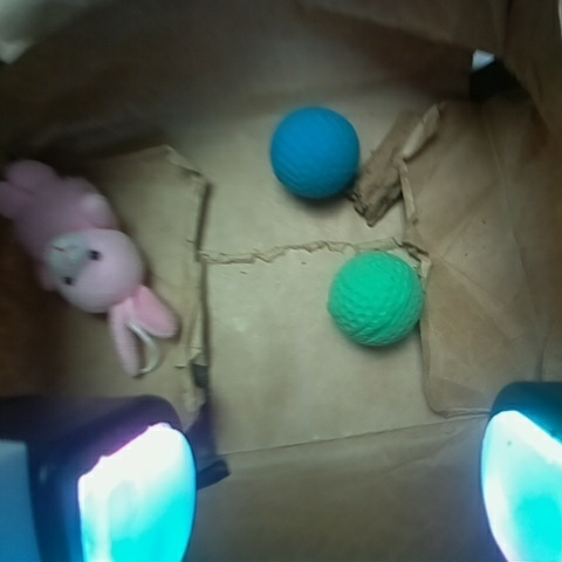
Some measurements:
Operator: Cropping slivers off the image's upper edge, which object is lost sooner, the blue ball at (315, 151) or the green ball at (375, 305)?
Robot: the blue ball
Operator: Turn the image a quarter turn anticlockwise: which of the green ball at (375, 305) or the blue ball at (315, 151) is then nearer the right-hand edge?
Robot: the green ball
